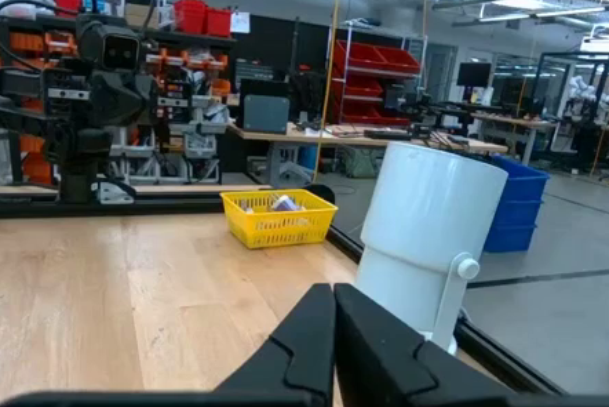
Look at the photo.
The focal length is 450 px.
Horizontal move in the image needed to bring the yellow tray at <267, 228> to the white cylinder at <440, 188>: right.
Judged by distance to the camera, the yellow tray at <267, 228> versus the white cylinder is farther.
